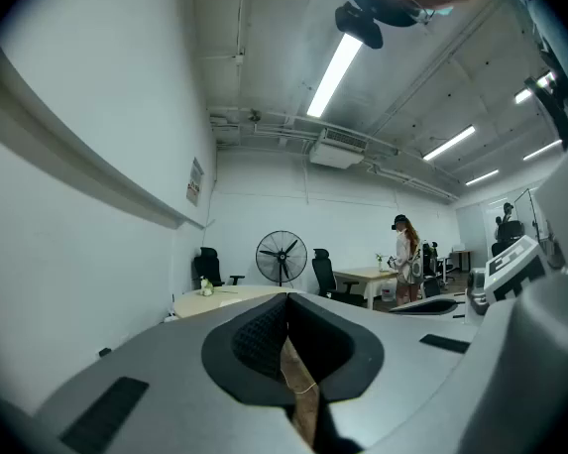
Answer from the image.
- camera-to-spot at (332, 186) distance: 10 feet.
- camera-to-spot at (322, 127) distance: 8 feet.
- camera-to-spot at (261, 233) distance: 9 feet.
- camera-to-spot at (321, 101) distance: 5 feet.
